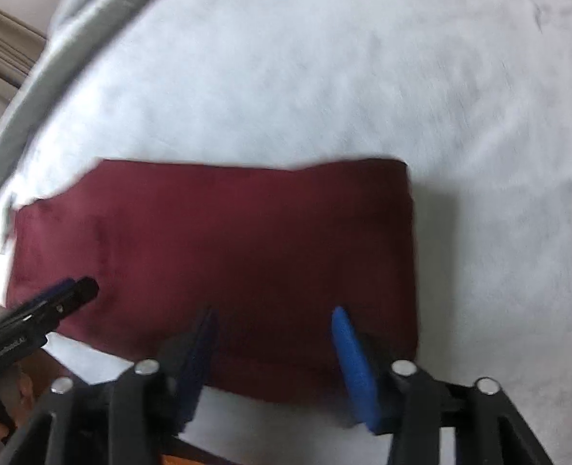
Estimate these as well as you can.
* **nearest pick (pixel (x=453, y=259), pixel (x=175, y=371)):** Pixel (x=175, y=371).
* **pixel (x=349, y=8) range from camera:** 0.276m.
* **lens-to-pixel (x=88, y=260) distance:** 0.283m.
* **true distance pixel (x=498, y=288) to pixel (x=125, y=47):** 0.770m.
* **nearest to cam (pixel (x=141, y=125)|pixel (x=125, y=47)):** Pixel (x=141, y=125).
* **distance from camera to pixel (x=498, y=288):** 0.150m.
